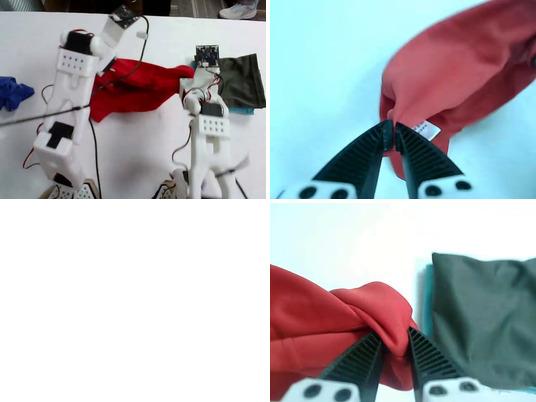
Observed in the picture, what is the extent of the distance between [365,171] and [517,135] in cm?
23.8

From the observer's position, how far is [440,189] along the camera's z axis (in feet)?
0.242

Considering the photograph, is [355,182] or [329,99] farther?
[329,99]

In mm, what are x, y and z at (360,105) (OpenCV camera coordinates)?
(-66, 10, 288)

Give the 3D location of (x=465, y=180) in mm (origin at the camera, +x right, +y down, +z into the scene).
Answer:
(25, 33, 77)

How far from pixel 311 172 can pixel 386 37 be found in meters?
0.249

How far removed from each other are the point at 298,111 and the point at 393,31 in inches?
7.86

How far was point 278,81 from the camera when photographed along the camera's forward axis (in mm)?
310

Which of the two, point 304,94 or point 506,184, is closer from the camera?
point 506,184

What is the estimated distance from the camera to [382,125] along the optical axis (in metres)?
0.125

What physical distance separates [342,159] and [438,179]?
4.6cm

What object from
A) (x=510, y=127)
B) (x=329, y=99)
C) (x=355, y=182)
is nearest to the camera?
(x=355, y=182)

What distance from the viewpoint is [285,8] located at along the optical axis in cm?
29.9

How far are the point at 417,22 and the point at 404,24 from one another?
0.019 metres

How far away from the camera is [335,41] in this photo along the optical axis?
0.945 feet

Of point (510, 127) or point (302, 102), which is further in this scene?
point (302, 102)

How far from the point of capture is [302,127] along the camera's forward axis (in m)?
0.307

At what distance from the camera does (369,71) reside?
282 mm

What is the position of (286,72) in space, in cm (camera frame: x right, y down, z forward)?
(-19.0, -4.4, 30.7)

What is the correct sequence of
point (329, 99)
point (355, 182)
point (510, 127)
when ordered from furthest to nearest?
point (329, 99)
point (510, 127)
point (355, 182)

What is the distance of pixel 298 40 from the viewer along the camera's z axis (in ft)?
0.981

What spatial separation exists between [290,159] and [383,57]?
23.3 cm

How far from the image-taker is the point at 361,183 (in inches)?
3.13
